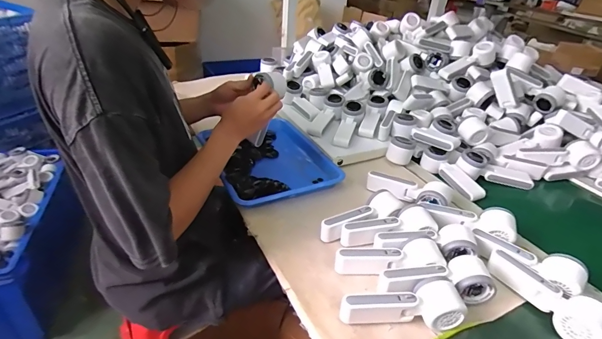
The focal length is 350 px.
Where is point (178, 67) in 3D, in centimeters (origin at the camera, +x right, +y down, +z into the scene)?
(-75.9, -63.1, 216.2)

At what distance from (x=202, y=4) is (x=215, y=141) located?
0.876ft

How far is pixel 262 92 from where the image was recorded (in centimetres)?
65.9

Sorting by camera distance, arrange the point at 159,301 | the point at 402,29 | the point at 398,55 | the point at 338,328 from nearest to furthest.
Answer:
the point at 338,328 < the point at 159,301 < the point at 398,55 < the point at 402,29

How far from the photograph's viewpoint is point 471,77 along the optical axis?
1003 mm

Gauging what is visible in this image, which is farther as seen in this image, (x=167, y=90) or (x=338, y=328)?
(x=167, y=90)

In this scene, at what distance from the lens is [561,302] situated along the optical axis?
1.627ft

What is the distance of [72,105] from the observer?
0.409m

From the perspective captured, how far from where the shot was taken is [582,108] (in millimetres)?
973

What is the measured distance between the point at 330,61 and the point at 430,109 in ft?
1.146

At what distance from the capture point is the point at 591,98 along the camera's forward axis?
0.973 m

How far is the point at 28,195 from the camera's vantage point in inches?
46.26

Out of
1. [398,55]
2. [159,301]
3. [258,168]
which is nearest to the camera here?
[159,301]

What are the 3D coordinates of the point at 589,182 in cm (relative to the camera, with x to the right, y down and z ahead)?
(67.7, 3.2, 83.6)

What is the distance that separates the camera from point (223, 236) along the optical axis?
737mm

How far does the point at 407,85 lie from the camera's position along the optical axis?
3.311 ft

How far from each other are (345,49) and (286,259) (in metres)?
0.838

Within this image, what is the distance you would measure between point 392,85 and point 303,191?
483 millimetres

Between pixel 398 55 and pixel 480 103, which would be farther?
pixel 398 55

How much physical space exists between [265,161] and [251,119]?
209 millimetres

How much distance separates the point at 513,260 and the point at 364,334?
272 millimetres

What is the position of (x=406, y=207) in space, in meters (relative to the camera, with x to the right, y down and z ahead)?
(0.191, 0.070, 0.638)

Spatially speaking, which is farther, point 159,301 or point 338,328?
point 159,301
